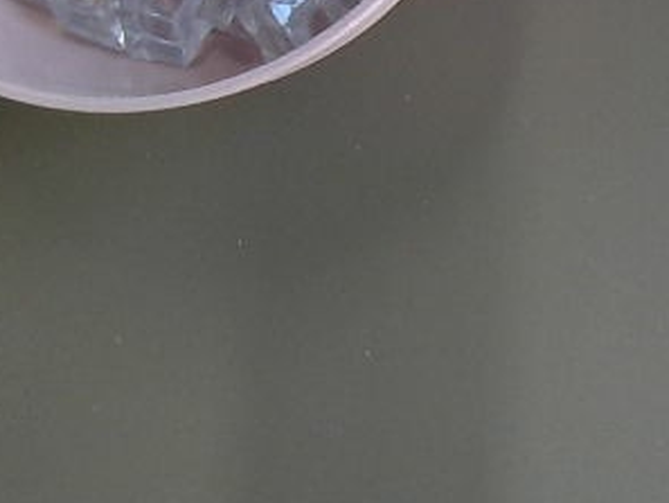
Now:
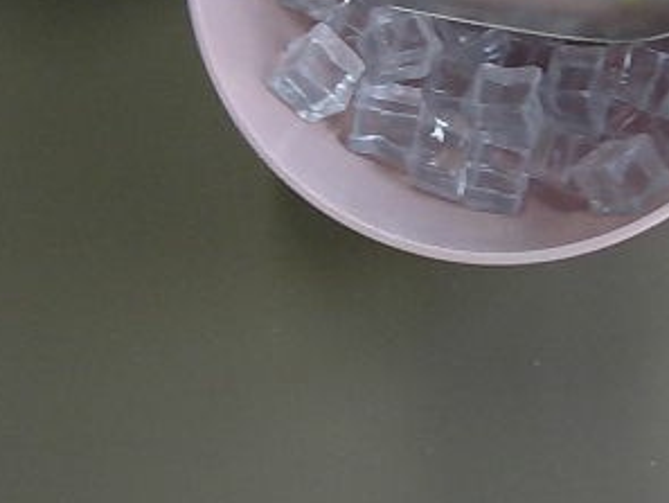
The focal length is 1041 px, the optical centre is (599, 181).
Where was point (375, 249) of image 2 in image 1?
[57, 113]
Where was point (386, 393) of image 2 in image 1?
[70, 277]
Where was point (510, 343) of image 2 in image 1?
[211, 221]
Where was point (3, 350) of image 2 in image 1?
out of view
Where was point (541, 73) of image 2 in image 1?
out of view
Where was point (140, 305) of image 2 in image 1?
out of view
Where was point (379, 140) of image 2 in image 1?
out of view
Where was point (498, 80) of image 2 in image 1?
out of view
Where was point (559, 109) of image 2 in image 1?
out of view
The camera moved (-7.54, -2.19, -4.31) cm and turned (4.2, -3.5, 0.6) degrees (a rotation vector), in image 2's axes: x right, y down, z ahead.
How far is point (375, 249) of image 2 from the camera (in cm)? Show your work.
Match in image 1: (57, 113)
Lens distortion: small
With the camera's turn undone = (57, 113) rotated by (-4.2, 3.5, -0.6) degrees = (136, 195)
Shift in x = 136 - 375 = -239 px
Pixels from centre = 136 - 599 = -463 px
Depth = (focal length × move right - pixels from centre × move ahead) / shift = (1041 × (-7.54) - (-463) × (-4.31)) / (-239) = (-7849.14 - 1995.53) / (-239) = -9844.67 / (-239) = 41.2 cm
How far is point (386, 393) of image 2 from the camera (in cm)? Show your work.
Match in image 1: (70, 277)
Lens distortion: small
With the camera's turn undone = (70, 277) rotated by (-4.2, 3.5, -0.6) degrees = (145, 356)
Shift in x = 145 - 386 = -241 px
Pixels from centre = 145 - 599 = -454 px
Depth = (focal length × move right - pixels from centre × move ahead) / shift = (1041 × (-7.54) - (-454) × (-4.31)) / (-241) = (-7849.14 - 1956.74) / (-241) = -9805.88 / (-241) = 40.7 cm
